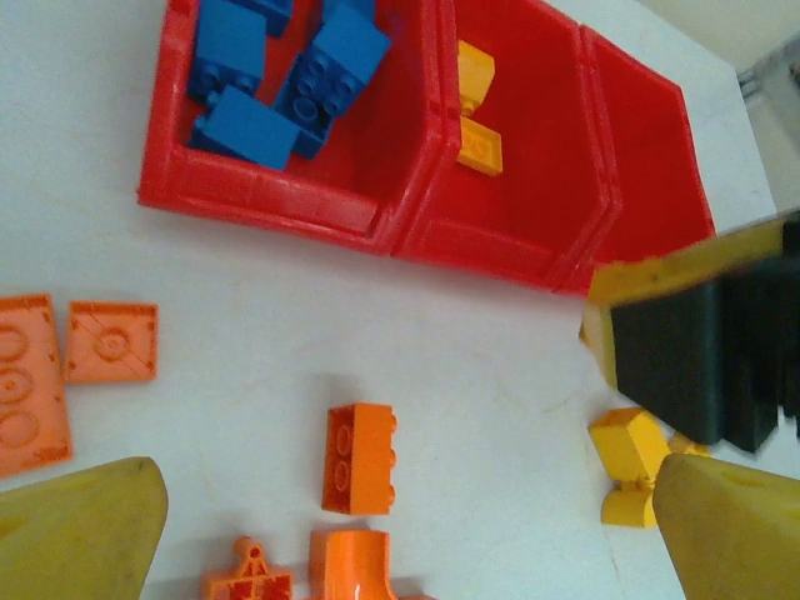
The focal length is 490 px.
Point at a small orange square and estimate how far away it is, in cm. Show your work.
Position in the image: (113, 338)
Endpoints: (110, 380), (112, 304)
Size in the image = sqrt((112 - 110)^2 + (380 - 304)^2) = 76 px
Physical size: about 3.1 cm
Depth = focal length * physical size / size in the image = 490 * 3.1 / 76 = 20.0 cm
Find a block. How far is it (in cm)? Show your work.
Position in the image: (240, 128)
Endpoints: (208, 115), (296, 140)
Size in the image = sqrt((296 - 208)^2 + (140 - 115)^2) = 91 px
Physical size: about 4.1 cm
Depth = focal length * physical size / size in the image = 490 * 4.1 / 91 = 22.1 cm
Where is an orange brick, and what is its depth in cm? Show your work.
Position in the image: (34, 424)
Endpoints: (36, 295), (36, 466)
Size in the image = 466 - 295 = 171 px
Physical size: about 6.3 cm
Depth = focal length * physical size / size in the image = 490 * 6.3 / 171 = 18.1 cm
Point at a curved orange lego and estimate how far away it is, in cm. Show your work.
Position in the image: (348, 559)
Endpoints: (310, 565), (388, 565)
Size in the image = 388 - 310 = 78 px
Physical size: about 3.5 cm
Depth = focal length * physical size / size in the image = 490 * 3.5 / 78 = 22.0 cm
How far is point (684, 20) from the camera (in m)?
0.635
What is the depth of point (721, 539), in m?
0.073
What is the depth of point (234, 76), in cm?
23.6
